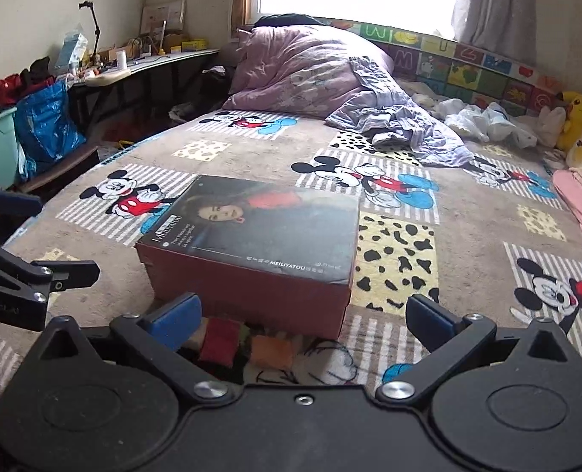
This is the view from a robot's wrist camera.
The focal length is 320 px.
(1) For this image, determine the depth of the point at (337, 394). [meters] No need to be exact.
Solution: 0.06 m
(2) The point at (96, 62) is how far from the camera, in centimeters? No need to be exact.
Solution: 133 cm
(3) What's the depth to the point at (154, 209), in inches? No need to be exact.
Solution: 25 in
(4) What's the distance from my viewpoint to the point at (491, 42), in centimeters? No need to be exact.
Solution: 115 cm
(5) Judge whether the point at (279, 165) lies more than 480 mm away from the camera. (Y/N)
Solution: Y
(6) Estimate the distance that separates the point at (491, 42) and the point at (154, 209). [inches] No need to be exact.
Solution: 66 in
